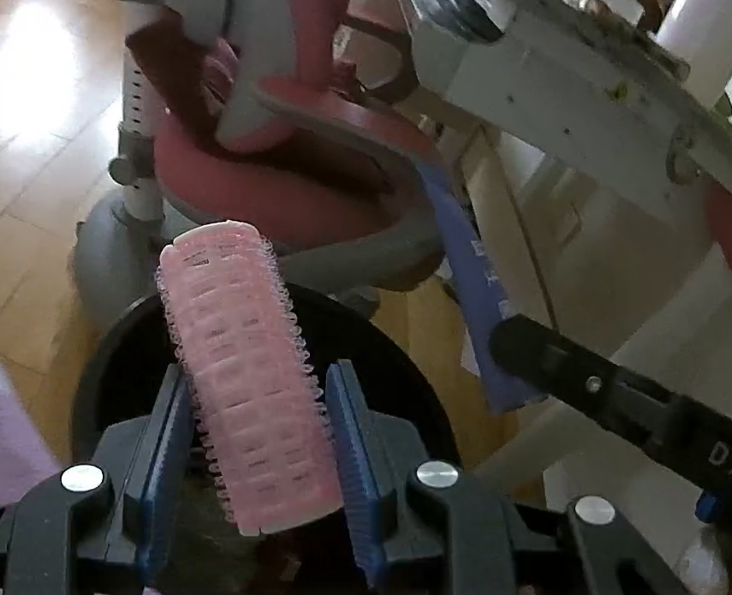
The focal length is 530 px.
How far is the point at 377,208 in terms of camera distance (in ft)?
1.999

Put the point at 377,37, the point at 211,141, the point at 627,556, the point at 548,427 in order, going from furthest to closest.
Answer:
the point at 377,37 → the point at 548,427 → the point at 211,141 → the point at 627,556

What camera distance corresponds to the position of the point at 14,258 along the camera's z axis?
81.8cm

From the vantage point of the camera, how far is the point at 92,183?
1049 millimetres

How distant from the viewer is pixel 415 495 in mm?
79

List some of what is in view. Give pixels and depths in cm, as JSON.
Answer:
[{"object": "round black bin", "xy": [88, 406], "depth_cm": 27.7}, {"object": "cluttered desk", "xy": [572, 63], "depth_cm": 33.5}, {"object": "blue sachet", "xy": [469, 269], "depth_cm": 19.5}, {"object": "pink chair", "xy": [272, 106], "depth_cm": 45.1}, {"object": "pink hair roller", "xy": [251, 389], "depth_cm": 11.2}]

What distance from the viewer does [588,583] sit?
0.191 ft

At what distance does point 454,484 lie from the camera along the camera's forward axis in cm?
7.9

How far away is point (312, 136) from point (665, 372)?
497 millimetres

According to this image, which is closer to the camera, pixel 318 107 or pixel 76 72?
pixel 318 107

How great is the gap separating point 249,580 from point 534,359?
42.8 cm

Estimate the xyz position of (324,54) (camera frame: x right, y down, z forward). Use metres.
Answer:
(-0.034, -0.236, 0.476)

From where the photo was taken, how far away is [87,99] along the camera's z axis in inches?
49.03

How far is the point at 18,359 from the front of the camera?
0.707 m

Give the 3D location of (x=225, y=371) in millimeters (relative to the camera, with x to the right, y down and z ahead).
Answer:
(-31, 17, 113)

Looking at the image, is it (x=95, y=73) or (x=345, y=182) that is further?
(x=95, y=73)

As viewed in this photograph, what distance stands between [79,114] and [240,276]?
137.1cm

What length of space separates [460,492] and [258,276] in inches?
2.80
